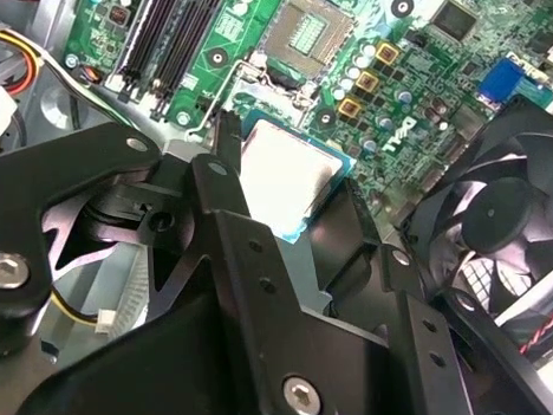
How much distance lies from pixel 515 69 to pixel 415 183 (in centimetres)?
8.9

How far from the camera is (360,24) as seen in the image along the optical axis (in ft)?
0.854

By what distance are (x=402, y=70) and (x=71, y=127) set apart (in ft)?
0.693

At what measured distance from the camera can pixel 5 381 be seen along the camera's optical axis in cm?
6.0

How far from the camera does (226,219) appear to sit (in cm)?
9.0

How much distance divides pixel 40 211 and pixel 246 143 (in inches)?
3.04

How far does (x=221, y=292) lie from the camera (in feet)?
0.256

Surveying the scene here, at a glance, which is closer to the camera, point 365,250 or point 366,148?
point 365,250

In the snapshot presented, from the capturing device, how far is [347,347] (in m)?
0.087

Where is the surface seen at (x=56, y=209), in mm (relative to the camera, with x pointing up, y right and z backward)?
(0, -39, -81)

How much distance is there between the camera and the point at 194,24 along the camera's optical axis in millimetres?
252

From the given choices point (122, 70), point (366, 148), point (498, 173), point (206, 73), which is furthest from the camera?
point (366, 148)

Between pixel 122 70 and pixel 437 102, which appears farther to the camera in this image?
pixel 437 102

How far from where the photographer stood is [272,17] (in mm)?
256

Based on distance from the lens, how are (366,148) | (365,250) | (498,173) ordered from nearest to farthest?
(365,250) < (498,173) < (366,148)

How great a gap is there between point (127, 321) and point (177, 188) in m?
0.183

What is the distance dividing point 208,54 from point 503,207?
174mm

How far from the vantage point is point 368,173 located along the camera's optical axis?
31.2 cm

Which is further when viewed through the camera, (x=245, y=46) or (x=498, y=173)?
(x=245, y=46)

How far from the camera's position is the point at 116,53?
0.866 feet

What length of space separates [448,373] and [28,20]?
0.938 ft

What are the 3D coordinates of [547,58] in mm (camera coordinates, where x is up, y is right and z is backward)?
(79, 143, -252)

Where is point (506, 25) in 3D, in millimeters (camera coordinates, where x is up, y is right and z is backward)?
(101, 127, -263)
